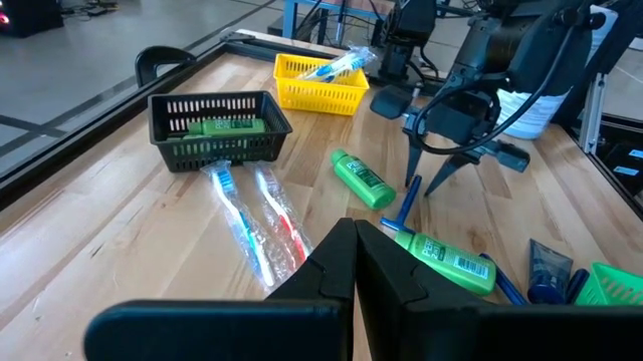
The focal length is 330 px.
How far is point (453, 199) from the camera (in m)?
0.424
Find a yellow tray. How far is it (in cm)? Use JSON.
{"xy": [336, 96], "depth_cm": 52.6}
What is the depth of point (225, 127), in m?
0.430
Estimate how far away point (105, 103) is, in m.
2.044
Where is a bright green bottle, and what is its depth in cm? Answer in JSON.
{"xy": [360, 178], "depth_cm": 39.1}
